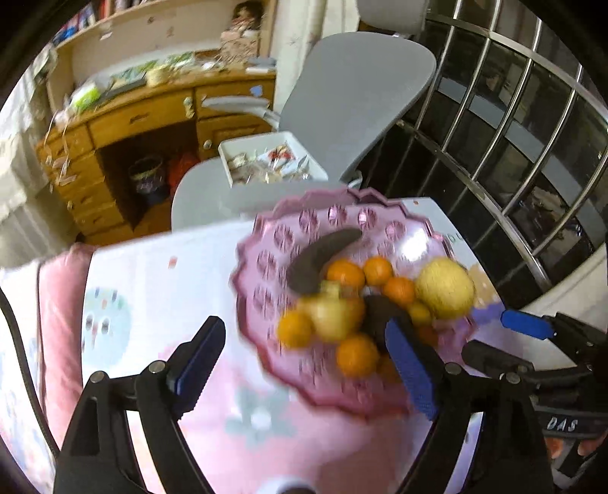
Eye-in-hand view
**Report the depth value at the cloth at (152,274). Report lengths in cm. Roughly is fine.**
Looks like 27 cm.

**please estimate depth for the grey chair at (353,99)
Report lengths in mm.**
About 434 mm from the camera.

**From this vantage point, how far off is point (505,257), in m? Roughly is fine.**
0.39 m from the camera.

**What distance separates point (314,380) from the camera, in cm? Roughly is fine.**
18 cm or so.

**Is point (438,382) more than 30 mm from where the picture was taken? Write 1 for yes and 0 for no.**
1

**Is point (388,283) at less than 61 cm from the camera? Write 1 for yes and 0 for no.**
1

